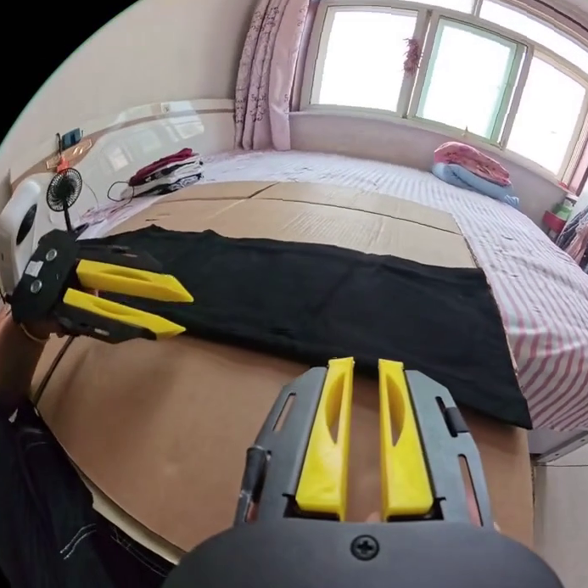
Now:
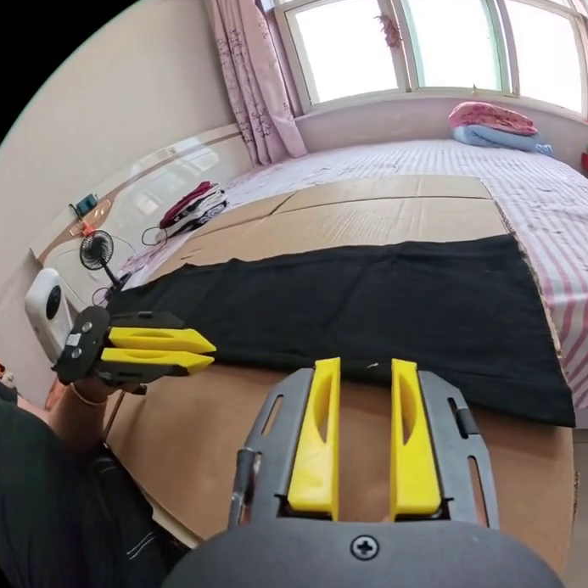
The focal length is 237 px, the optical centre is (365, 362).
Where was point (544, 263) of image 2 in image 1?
[502, 299]
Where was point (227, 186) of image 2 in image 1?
[205, 159]
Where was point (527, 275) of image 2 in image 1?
[492, 305]
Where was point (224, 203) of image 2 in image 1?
[198, 175]
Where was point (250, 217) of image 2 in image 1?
[227, 196]
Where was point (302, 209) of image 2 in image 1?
[283, 200]
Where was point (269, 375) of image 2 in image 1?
[247, 355]
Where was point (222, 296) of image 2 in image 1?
[195, 265]
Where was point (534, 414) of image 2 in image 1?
[500, 415]
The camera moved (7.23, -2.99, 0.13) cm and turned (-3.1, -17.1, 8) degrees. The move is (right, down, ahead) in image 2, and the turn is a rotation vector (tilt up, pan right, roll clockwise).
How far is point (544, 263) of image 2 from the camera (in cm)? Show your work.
Same point in image 1: (502, 299)
Lens distortion: too large to triangulate
Depth by eye ≈ 38.7 cm
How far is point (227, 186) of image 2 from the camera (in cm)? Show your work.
Same point in image 1: (205, 159)
Lens distortion: too large to triangulate
Depth by eye ≈ 169.9 cm
